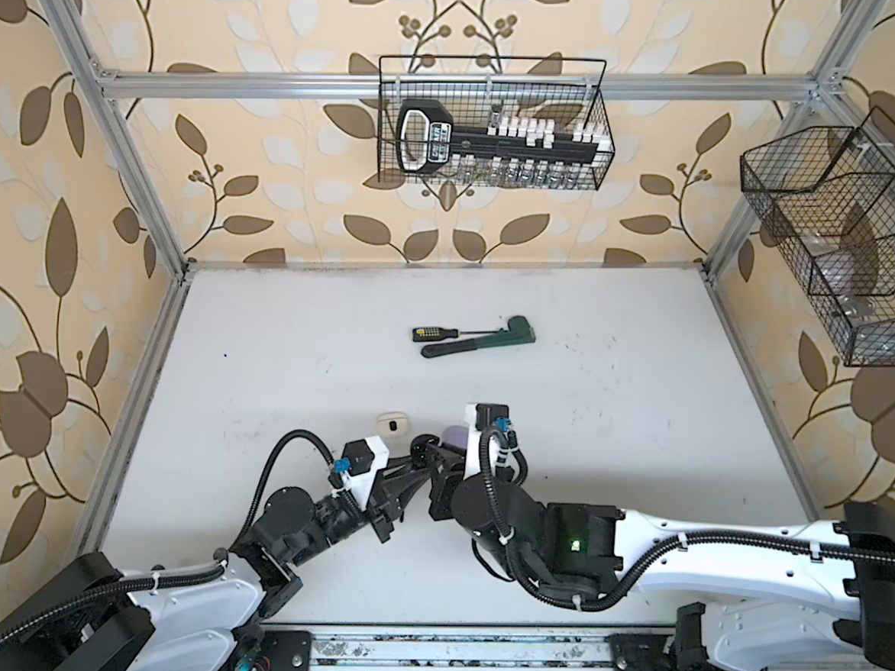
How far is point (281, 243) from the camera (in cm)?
121.6
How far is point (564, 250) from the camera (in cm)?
123.1
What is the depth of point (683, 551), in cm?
48.7
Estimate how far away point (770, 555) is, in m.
0.456
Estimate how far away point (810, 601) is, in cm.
44.1
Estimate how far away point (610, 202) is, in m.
1.138
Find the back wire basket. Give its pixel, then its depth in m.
(532, 137), 0.826 m
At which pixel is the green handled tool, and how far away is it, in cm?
(518, 330), 110.4 cm
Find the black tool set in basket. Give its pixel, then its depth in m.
(518, 146), 0.838 m
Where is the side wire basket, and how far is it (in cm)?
(836, 201), 86.7 cm
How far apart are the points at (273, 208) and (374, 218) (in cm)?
20.6
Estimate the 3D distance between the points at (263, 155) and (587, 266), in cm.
72.3
